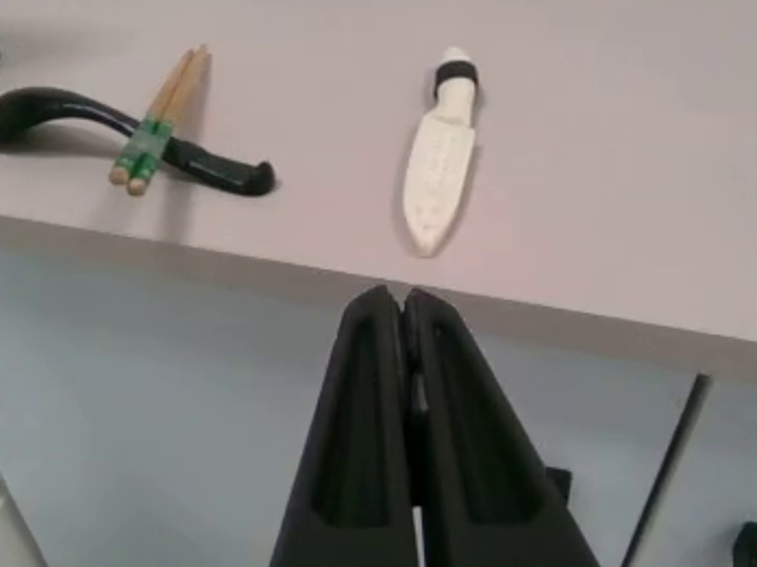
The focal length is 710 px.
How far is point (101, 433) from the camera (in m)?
0.39
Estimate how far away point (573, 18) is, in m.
0.47
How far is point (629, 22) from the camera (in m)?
0.47
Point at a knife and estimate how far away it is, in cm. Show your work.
Position in the image: (444, 144)
Edges: (414, 145), (471, 159)
Size in pixels = sqrt((471 - 414)^2 + (159 - 145)^2) = 59 px
Physical size: about 2.6 cm
Depth = focal length * physical size / size in pixels = 710 * 2.6 / 59 = 31.3 cm
